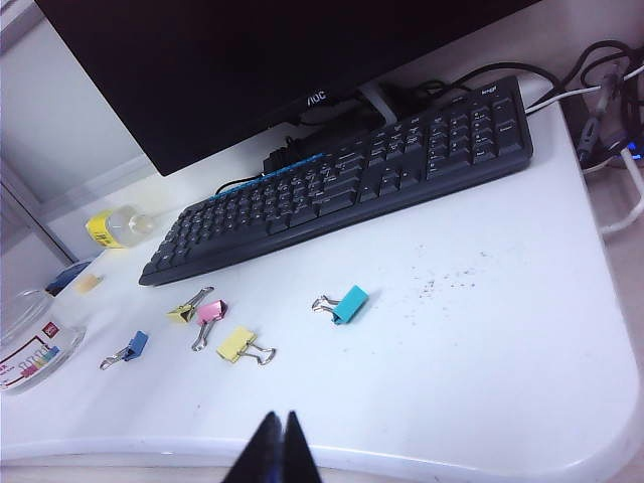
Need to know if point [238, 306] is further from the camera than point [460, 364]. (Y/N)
Y
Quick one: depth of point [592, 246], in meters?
0.258
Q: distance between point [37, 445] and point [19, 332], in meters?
0.127
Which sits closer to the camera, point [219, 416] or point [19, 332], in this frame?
point [219, 416]
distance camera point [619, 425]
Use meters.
0.175
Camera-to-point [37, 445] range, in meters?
0.382
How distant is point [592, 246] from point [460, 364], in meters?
0.103
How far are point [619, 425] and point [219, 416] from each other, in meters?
0.220
